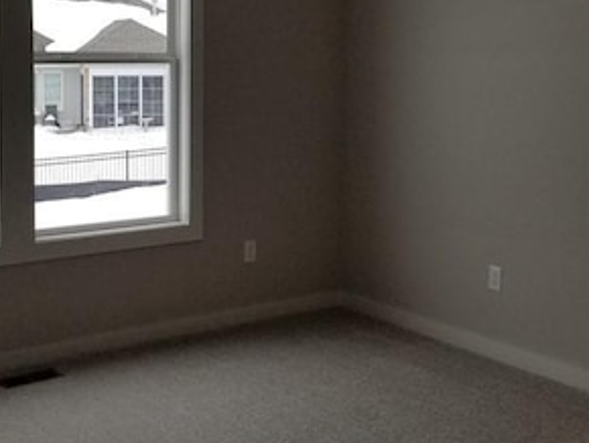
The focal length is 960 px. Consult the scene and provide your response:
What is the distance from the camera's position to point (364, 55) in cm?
508

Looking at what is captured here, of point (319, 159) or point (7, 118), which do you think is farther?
point (319, 159)

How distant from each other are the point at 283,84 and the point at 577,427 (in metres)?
2.24

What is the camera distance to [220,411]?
385cm

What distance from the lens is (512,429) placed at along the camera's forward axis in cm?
372

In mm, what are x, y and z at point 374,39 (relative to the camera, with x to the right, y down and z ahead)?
(421, -956, 5011)

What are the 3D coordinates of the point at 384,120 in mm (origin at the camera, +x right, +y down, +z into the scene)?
(472, -528, 5025)

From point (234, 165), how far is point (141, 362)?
112cm

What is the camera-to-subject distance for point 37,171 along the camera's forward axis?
4326 millimetres

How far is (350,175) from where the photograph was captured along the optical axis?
5280 mm

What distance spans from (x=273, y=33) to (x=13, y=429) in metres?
2.34

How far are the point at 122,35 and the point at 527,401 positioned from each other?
2452 mm

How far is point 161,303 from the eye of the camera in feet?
15.6

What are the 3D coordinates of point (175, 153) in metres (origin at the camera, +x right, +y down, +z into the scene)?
(-0.59, -0.34, 4.76)

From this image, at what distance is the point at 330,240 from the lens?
17.5 ft

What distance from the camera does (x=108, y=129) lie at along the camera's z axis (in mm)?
4580

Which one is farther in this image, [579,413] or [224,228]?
[224,228]

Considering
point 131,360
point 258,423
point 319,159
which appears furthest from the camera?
point 319,159

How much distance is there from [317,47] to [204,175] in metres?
0.95

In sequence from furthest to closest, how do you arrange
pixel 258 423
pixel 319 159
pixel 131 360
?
1. pixel 319 159
2. pixel 131 360
3. pixel 258 423

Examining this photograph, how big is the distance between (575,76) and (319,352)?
1.71m

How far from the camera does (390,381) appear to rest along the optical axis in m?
4.23

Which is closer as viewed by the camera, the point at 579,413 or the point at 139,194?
the point at 579,413
